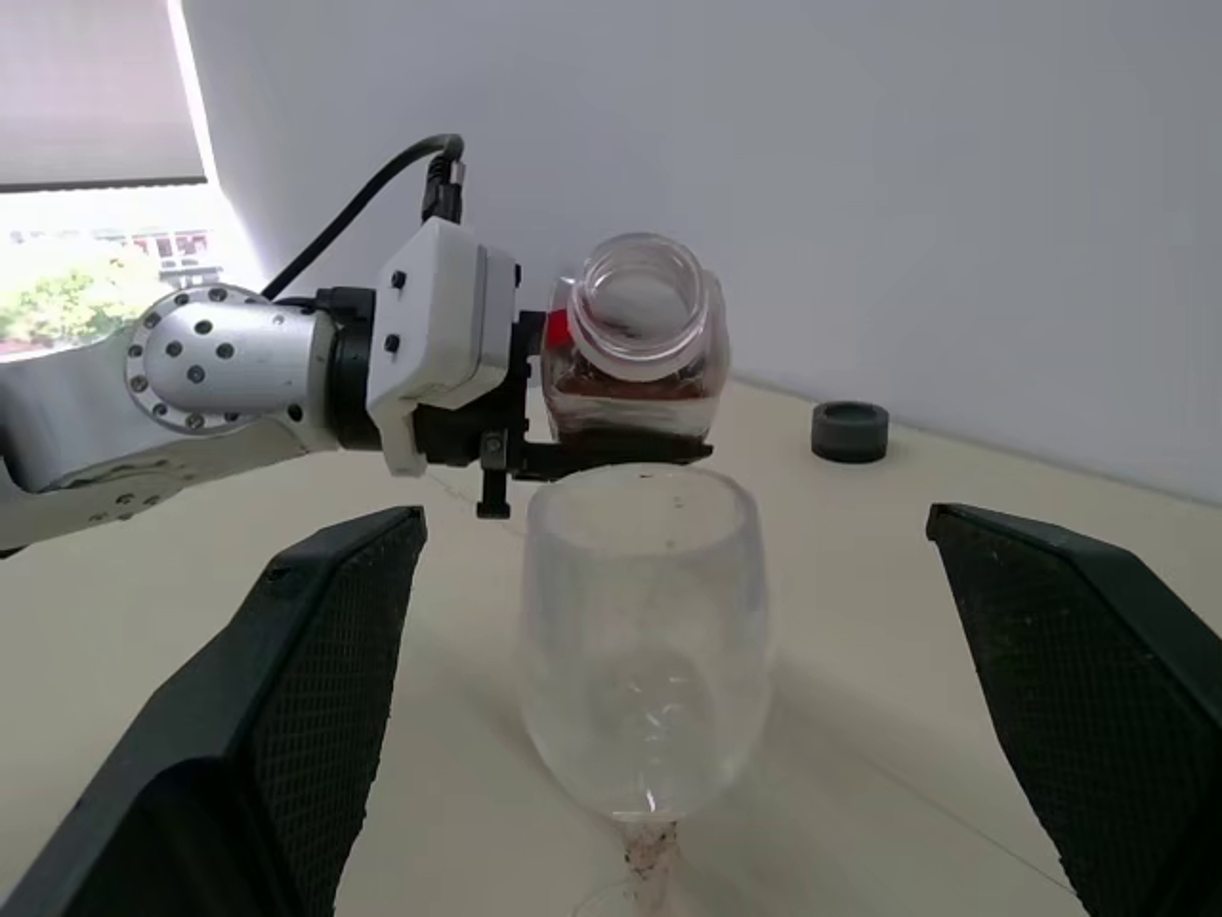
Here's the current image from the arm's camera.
Operator: Please work out how wide the drink at (631, 394) is. (in mm) Digits only.
Robot: 55
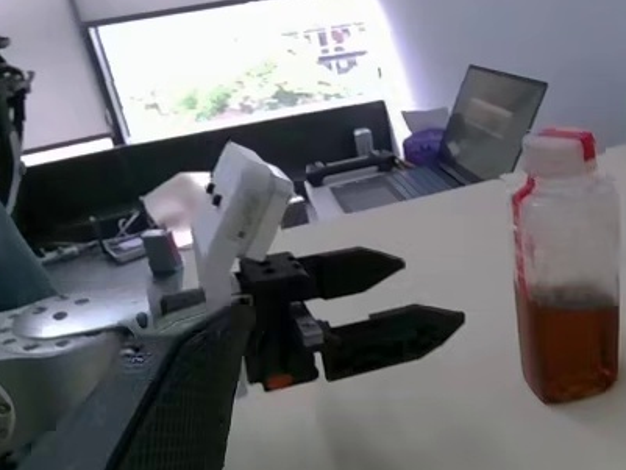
Operator: Please work out how wide the bottle at (569, 289) is. (in mm) Digits only.
Robot: 57
